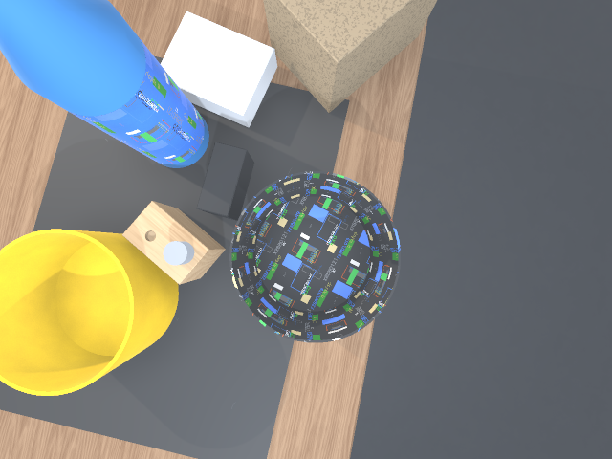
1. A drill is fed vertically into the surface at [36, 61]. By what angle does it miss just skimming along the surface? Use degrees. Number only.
27
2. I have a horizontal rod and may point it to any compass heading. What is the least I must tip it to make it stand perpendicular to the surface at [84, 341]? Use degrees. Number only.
89
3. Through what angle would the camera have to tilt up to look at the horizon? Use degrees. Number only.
86
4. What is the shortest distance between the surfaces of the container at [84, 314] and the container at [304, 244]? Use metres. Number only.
0.077
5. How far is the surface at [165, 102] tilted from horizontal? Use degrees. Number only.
90
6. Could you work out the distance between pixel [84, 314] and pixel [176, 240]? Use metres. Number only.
0.136
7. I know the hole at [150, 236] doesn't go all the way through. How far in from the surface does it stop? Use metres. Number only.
0.004
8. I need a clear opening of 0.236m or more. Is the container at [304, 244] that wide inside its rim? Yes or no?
No.
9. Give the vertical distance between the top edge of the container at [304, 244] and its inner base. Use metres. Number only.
0.081
